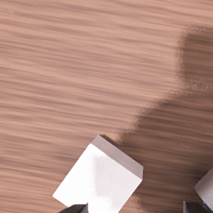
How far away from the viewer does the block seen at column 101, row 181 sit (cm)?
19.1 cm
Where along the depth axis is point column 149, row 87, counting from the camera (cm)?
21.3 cm
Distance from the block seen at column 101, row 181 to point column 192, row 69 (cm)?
8.1 cm
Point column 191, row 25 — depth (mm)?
208 mm
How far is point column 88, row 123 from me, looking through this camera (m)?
0.219 m
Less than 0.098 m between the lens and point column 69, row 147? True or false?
False
